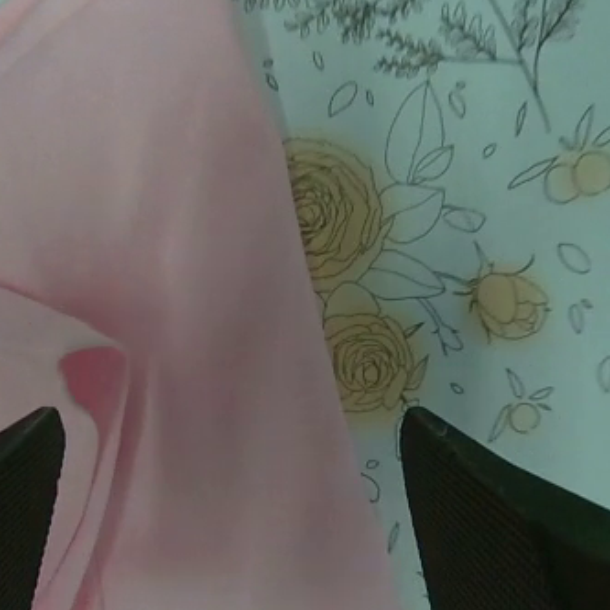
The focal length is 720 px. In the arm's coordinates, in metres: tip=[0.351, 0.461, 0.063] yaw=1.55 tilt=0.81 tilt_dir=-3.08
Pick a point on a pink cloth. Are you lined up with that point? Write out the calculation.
Pink cloth: at (72, 235)
Where the gripper would land, going straight down: (247, 391)
Error right in the image ≈ -0.044 m
Error up in the image ≈ 0.041 m
Image right, in the arm's axes = (cos(yaw), sin(yaw)) = (cos(1.55), sin(1.55)) = (0.021, 1.000)
Image up, in the arm's axes = (-sin(yaw), cos(yaw)) = (-1.000, 0.021)
Move = error right * image right + error up * image up = -0.044 * (0.021, 1.000) + 0.041 * (-1.000, 0.021) = (-0.042, -0.043) m
Goal = tip + move = (0.351, 0.461) + (-0.042, -0.043) = (0.309, 0.418) m
Length of the move = sqrt((-0.042)^2 + (-0.043)^2) = 0.060 m
Lined up (within 0.02 m)? 0.060 >= 0.02, so no
